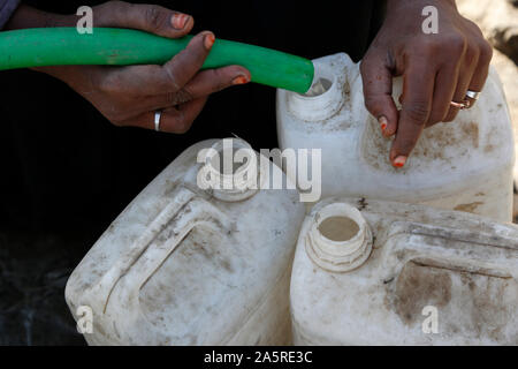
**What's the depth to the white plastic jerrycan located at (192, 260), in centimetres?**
71.6 centimetres.

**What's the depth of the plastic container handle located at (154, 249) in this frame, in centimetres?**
69.6 centimetres.

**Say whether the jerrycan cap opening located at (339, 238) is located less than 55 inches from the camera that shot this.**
Yes.

